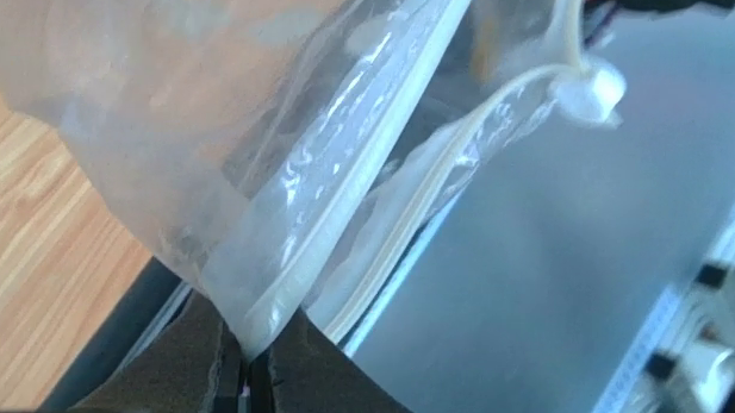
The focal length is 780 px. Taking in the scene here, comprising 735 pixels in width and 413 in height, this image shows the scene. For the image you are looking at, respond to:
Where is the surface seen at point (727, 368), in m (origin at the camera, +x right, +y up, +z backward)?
(0.387, -0.176, -0.917)

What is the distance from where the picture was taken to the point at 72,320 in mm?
361

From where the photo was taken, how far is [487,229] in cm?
57.2

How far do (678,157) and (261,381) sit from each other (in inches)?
28.51

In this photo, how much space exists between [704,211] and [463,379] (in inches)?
14.16

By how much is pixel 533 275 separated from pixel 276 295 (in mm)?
550

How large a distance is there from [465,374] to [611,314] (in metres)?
0.203

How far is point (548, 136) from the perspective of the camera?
1.950 feet

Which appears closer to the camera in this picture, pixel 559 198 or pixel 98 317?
pixel 98 317

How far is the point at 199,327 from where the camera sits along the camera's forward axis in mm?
101

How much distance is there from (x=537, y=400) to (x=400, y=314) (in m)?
0.221

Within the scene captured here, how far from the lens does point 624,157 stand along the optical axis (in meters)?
0.682

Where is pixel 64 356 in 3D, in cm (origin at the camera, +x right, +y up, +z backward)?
(-14.8, -7.4, -36.4)

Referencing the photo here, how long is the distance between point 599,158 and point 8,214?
0.478 m

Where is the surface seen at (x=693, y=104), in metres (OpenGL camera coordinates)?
(0.289, 0.093, -0.742)

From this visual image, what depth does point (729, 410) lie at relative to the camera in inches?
38.07

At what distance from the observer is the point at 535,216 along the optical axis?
24.01 inches

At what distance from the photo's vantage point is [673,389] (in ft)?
2.705

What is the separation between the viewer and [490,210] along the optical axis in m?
0.568
